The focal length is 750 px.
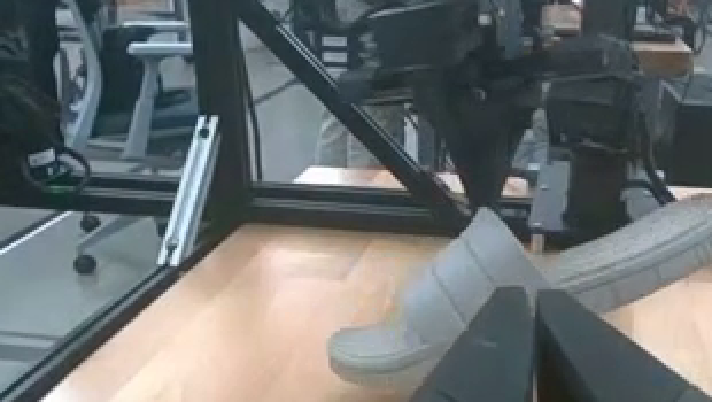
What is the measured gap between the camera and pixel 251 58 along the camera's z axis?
0.738 metres

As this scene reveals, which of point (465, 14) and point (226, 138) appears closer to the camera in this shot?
point (465, 14)

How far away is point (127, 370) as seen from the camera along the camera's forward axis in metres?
0.528

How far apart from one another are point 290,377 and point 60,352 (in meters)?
0.169

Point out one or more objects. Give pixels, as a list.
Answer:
- lifted slide (515,279)

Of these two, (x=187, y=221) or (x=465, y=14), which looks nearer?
(x=465, y=14)

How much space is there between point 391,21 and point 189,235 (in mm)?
376

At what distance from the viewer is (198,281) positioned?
0.655 metres

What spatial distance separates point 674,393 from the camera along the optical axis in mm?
68

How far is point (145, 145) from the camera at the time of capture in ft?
8.338

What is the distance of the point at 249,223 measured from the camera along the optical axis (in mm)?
773

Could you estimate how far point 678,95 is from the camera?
2339 millimetres

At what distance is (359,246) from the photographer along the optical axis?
0.703 m

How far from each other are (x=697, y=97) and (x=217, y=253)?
6.890 feet

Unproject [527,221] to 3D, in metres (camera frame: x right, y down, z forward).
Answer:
(0.164, 0.019, 0.690)

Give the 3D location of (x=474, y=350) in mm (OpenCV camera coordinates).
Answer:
(13, 16, 81)

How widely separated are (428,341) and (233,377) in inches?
6.57

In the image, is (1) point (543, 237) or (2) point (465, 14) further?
(1) point (543, 237)
